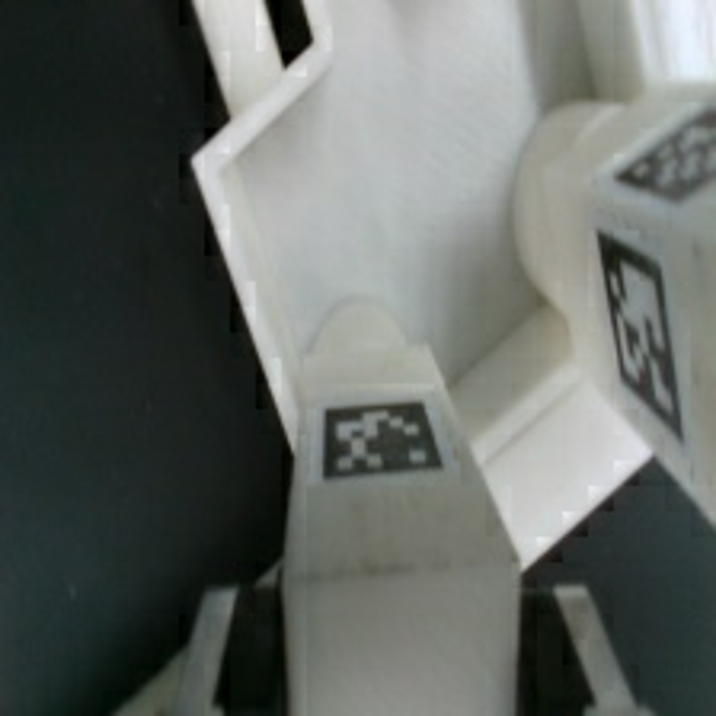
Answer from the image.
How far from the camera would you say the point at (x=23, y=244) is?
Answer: 0.139 metres.
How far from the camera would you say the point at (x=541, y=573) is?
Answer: 0.171 metres.
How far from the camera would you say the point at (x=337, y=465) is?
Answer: 0.081 metres.
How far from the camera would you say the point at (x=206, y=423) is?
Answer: 0.152 metres.
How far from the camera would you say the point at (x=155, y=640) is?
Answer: 0.161 metres.
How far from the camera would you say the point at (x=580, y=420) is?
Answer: 0.134 metres.
